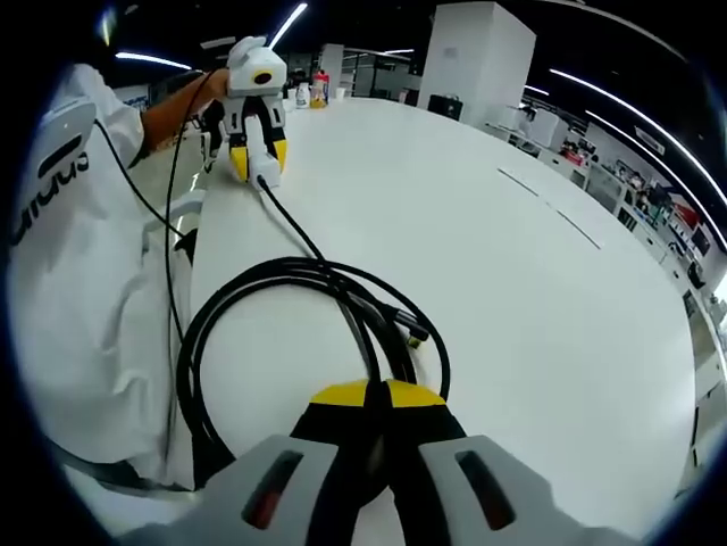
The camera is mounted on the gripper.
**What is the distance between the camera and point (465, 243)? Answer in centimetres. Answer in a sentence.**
Point (465, 243) appears at a camera distance of 23.1 cm.

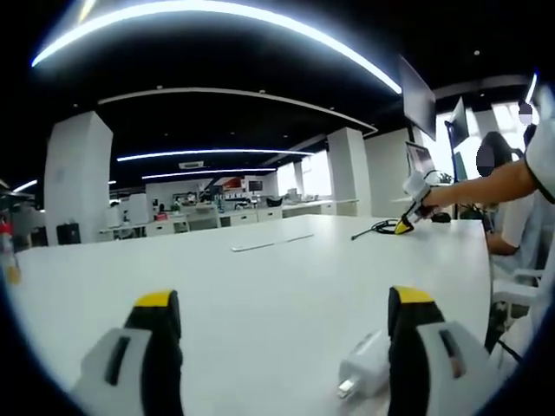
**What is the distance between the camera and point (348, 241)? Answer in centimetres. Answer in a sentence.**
Point (348, 241) appears at a camera distance of 51.8 cm.

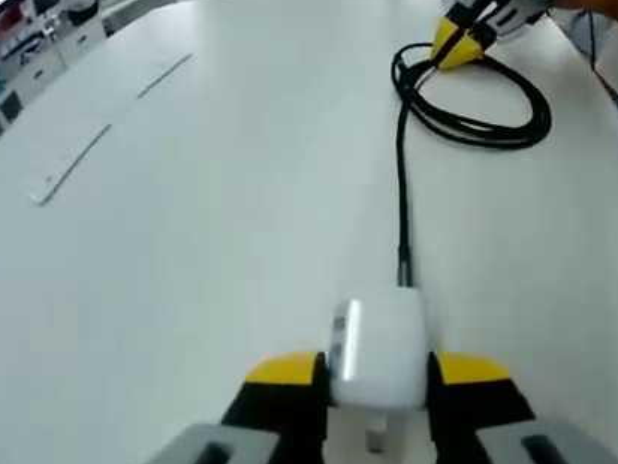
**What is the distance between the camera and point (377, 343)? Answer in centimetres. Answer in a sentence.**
Point (377, 343) appears at a camera distance of 9.8 cm.

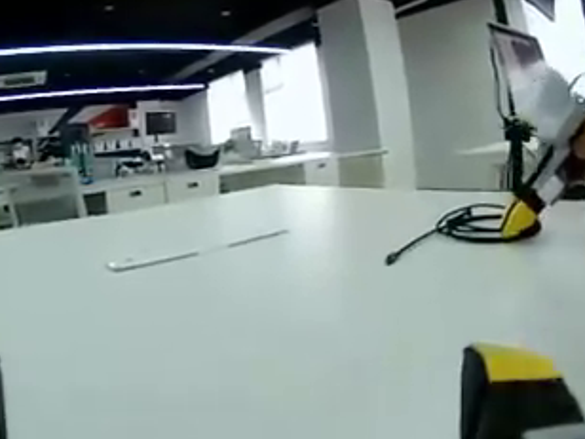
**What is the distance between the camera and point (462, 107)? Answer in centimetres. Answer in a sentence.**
Point (462, 107) appears at a camera distance of 468.3 cm.

